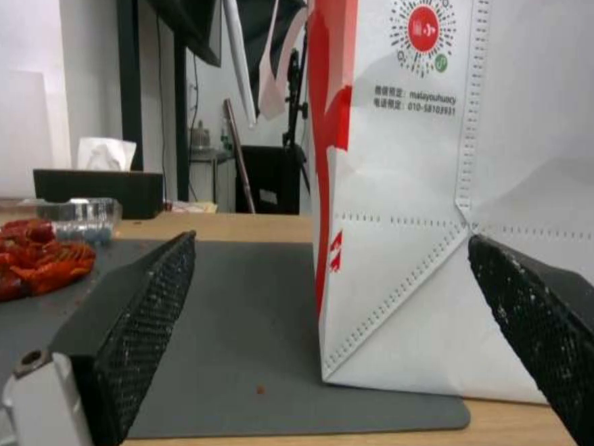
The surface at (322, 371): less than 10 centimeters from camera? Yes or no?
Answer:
No
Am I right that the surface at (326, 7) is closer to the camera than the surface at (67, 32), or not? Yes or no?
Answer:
Yes
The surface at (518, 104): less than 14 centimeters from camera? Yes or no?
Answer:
No
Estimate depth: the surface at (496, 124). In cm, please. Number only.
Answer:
21.8
